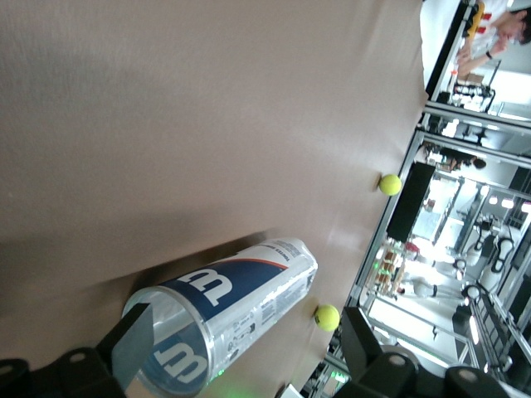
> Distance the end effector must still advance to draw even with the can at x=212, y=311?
Looks like 31 millimetres.
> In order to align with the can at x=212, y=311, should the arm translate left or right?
My answer: left.
